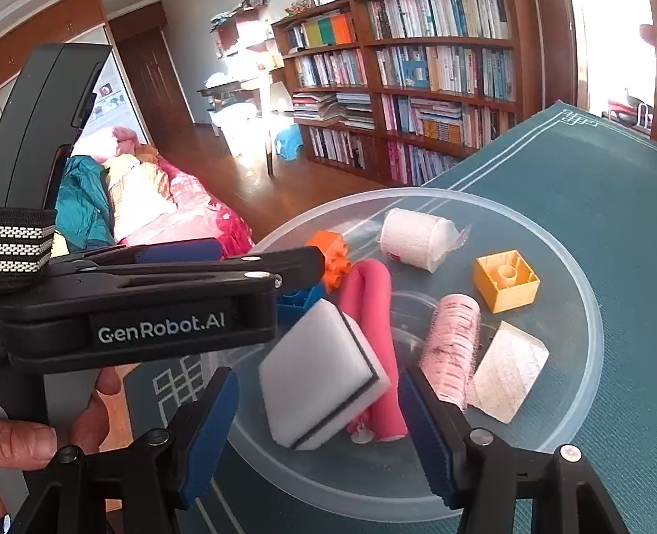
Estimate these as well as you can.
How much further from the camera does point (317, 86) appear to be than point (143, 315)? Measure in cm. 176 centimetres.
Which is more close to camera, point (408, 519) or point (326, 84)? Point (408, 519).
camera to point (468, 381) distance pls
Measure in cm. 13 centimetres.
Is point (335, 55) or point (394, 271) the nearer one? Point (394, 271).
Let me check the distance from point (394, 271) to point (468, 381). Measure in cm. 10 centimetres.
how far point (326, 84) from point (408, 519)
Measure in cm. 206 centimetres.
